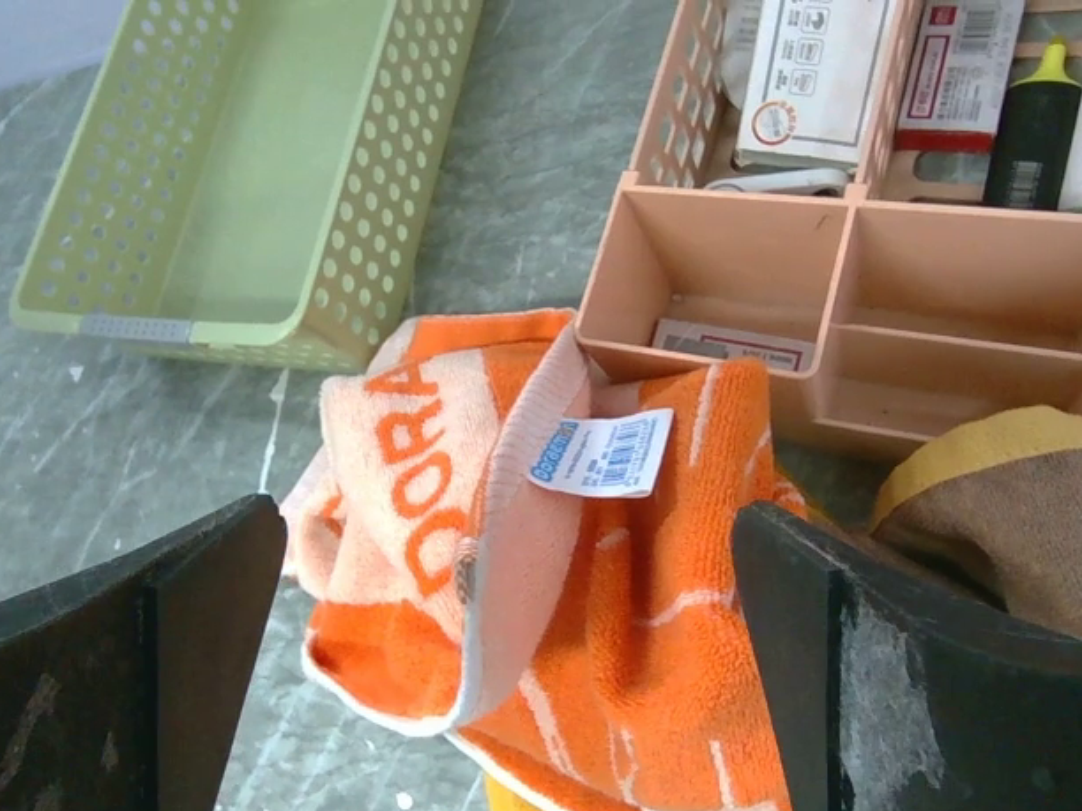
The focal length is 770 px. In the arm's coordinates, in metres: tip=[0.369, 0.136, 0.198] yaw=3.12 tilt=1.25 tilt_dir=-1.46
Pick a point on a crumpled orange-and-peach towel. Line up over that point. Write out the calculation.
Crumpled orange-and-peach towel: pixel (550, 583)
Where the gripper would land: (624, 578)
Gap right in the picture ≈ -0.019 m
Gap up in the picture ≈ -0.002 m
Picture right, in the arm's axes = (cos(yaw), sin(yaw)) = (cos(3.12), sin(3.12)) = (-1.000, 0.022)
Picture up, in the arm's axes = (-sin(yaw), cos(yaw)) = (-0.022, -1.000)
Move = gap right · picture right + gap up · picture up = -0.019 · (-1.000, 0.022) + (-0.002) · (-0.022, -1.000) = (0.019, 0.002) m
Target = tip + move = (0.369, 0.136) + (0.019, 0.002) = (0.388, 0.138) m
Length of the move = √(0.019² + 0.002²) = 0.019 m
Lined up already (within 0.02 m)? 0.019 < 0.02, so yes
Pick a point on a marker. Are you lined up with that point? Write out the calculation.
Marker: pixel (1036, 124)
Where the gripper would land: (624, 578)
Gap right in the picture ≈ 0.153 m
Gap up in the picture ≈ 0.182 m
Picture right, in the arm's axes = (cos(yaw), sin(yaw)) = (cos(3.12), sin(3.12)) = (-1.000, 0.022)
Picture up, in the arm's axes = (-sin(yaw), cos(yaw)) = (-0.022, -1.000)
Move = gap right · picture right + gap up · picture up = 0.153 · (-1.000, 0.022) + 0.182 · (-0.022, -1.000) = (-0.157, -0.179) m
Target = tip + move = (0.369, 0.136) + (-0.157, -0.179) = (0.212, -0.043) m
Length of the move = √((-0.157)² + (-0.179)²) = 0.238 m
Lined up (within 0.02 m)? 0.238 ≥ 0.02, so no
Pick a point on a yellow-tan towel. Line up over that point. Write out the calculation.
Yellow-tan towel: pixel (1081, 530)
Where the gripper would land: (624, 578)
Gap right in the picture ≈ 0.123 m
Gap up in the picture ≈ 0.012 m
Picture right, in the arm's axes = (cos(yaw), sin(yaw)) = (cos(3.12), sin(3.12)) = (-1.000, 0.022)
Picture up, in the arm's axes = (-sin(yaw), cos(yaw)) = (-0.022, -1.000)
Move = gap right · picture right + gap up · picture up = 0.123 · (-1.000, 0.022) + 0.012 · (-0.022, -1.000) = (-0.123, -0.009) m
Target = tip + move = (0.369, 0.136) + (-0.123, -0.009) = (0.246, 0.127) m
Length of the move = √((-0.123)² + (-0.009)²) = 0.123 m
Lined up already (within 0.02 m)? 0.123 ≥ 0.02, so no
